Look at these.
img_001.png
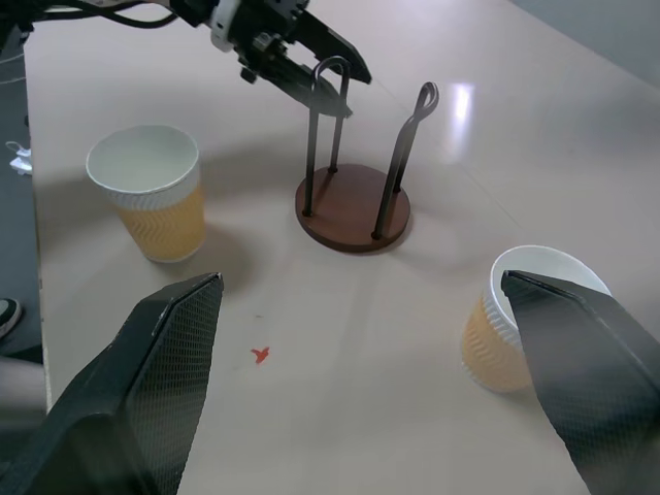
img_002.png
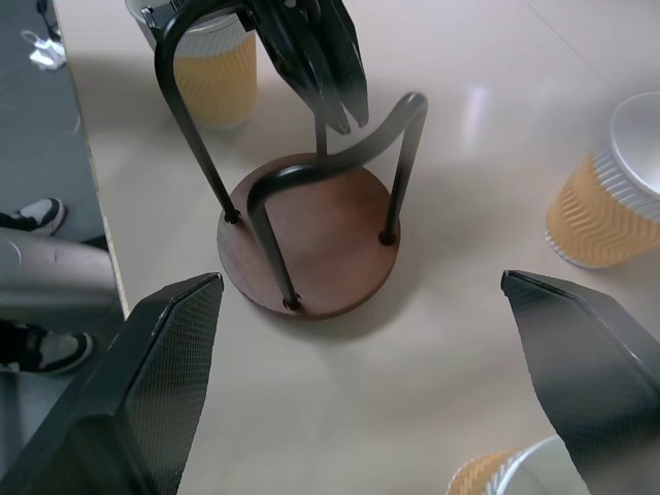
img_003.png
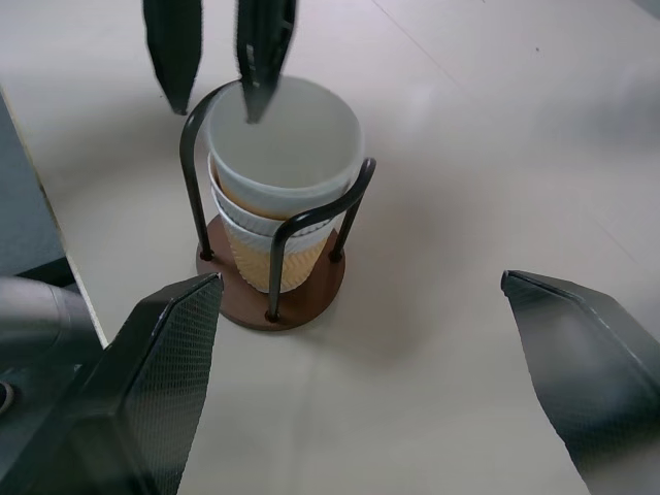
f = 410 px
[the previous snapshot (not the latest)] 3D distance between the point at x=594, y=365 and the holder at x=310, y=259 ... 183 mm
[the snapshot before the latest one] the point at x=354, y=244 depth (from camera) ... 248 mm
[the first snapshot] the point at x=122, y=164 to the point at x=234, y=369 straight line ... 166 mm
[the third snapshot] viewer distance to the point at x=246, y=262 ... 238 mm
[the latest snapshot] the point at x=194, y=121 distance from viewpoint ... 178 mm
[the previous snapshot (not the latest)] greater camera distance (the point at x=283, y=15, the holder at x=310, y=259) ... the holder at x=310, y=259
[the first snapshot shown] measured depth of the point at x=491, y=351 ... 254 mm
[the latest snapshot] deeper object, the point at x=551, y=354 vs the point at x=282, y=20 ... the point at x=282, y=20
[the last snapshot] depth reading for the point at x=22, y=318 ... 388 mm
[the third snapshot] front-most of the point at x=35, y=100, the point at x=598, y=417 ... the point at x=598, y=417
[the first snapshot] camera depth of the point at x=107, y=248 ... 328 mm
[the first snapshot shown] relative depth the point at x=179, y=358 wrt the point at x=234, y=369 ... -195 mm
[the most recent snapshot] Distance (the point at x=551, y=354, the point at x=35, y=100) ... 407 mm
